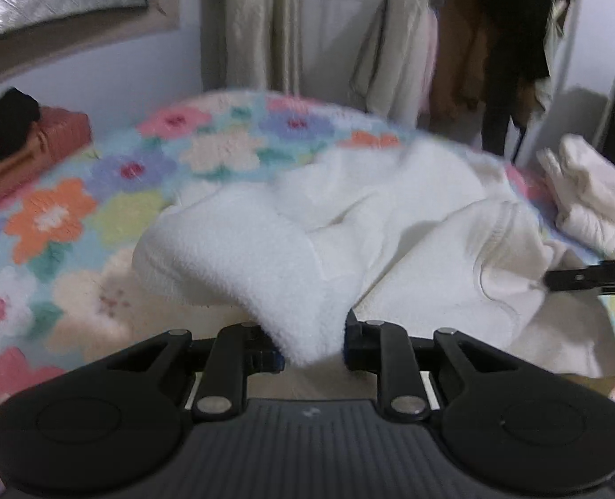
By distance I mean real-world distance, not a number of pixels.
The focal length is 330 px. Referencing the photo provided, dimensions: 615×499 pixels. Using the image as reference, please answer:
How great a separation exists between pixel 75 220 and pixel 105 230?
66 mm

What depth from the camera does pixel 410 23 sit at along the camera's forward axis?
2.346ft

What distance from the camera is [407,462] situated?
0.05m

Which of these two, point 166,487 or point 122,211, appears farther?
point 122,211

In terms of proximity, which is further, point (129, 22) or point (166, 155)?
point (129, 22)

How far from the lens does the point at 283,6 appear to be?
3.256 feet

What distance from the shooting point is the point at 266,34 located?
99.3cm

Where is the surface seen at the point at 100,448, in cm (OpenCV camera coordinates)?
(-3.9, 3.8, 4.5)

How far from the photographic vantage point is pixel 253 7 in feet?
2.90

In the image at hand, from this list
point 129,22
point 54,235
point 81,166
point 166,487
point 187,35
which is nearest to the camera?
point 166,487

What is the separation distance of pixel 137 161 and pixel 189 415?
0.56 meters

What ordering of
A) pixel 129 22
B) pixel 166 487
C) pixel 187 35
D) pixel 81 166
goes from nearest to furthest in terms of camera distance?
1. pixel 166 487
2. pixel 81 166
3. pixel 129 22
4. pixel 187 35

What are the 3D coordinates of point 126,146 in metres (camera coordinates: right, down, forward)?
(-0.350, -0.199, 0.550)

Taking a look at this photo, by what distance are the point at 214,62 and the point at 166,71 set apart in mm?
231

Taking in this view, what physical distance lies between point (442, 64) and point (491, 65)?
146mm

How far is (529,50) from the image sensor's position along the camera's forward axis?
2.080ft

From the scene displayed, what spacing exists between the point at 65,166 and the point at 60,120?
0.17 meters

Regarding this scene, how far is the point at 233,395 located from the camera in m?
0.07

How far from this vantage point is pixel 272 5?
95.3 centimetres

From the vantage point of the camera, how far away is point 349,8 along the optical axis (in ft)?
3.54

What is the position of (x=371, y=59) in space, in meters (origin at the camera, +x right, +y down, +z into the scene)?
(0.219, -0.652, 0.983)

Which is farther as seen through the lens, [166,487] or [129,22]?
[129,22]

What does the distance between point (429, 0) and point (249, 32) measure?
600mm
